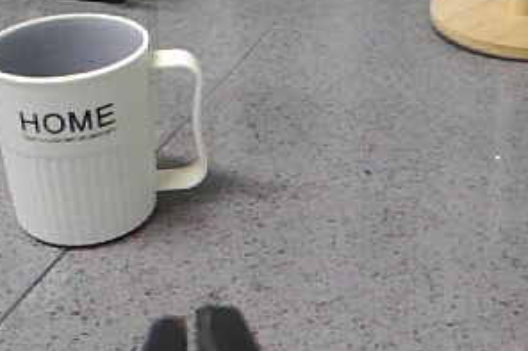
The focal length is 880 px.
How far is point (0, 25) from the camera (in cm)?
71.1
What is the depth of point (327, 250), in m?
0.434
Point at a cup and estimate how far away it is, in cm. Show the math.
Pixel: (82, 180)
Edges: (77, 15), (128, 232)
Apparent size = sqrt((128 - 77)^2 + (232 - 15)^2) = 223 px
Real size ≈ 11.5 cm
Depth = focal length * real size / apparent size = 880 * 11.5 / 223 = 45.4 cm
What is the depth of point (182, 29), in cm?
68.6
